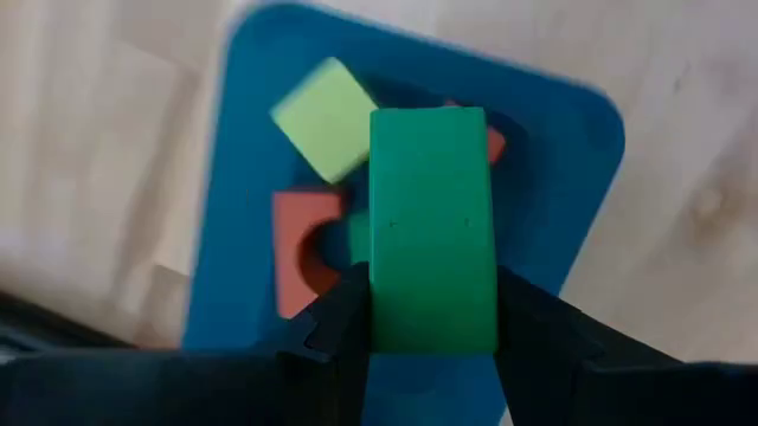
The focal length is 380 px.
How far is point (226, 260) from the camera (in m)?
0.156
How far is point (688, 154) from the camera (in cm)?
17.7
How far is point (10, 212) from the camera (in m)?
0.210
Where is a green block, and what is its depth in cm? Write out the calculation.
Pixel: (432, 268)
Opposite edges: (429, 109), (434, 353)
Size in the image = √((434 - 429)² + (353 - 109)²) = 244 px
Physical size ≈ 5.7 cm
Depth = focal length × physical size / size in the image = 380 × 5.7 / 244 = 8.9 cm
